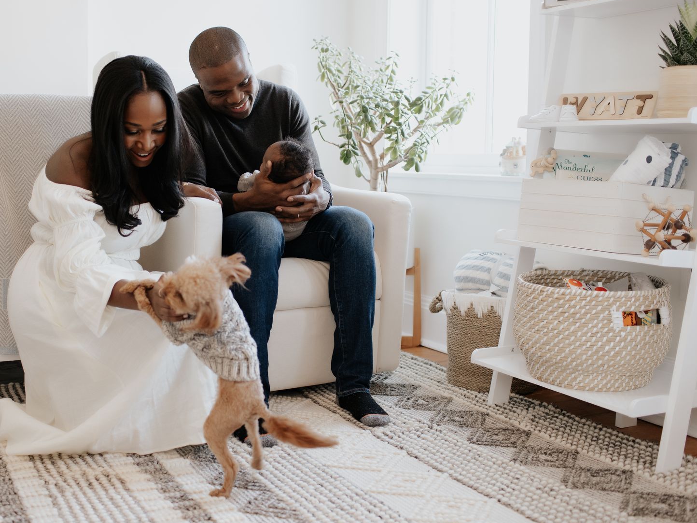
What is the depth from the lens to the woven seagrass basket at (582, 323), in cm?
161.7
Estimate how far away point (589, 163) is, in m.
1.773
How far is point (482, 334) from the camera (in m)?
2.061
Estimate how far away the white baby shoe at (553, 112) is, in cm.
177.1
